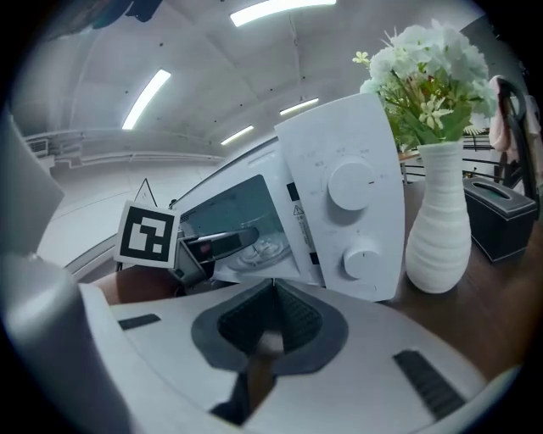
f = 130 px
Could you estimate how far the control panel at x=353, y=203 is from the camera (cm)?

9.1 cm

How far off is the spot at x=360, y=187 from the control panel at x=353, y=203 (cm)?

1.4 cm

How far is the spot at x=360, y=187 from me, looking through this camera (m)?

0.086 m

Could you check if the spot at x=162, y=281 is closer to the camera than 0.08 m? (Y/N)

N

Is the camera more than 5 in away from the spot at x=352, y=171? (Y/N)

N

